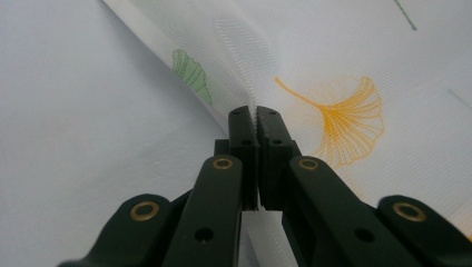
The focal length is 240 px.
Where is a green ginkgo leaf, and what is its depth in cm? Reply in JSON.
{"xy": [187, 68], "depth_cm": 11.8}
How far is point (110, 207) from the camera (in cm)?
10.5
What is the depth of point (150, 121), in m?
0.120
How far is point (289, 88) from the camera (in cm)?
13.1
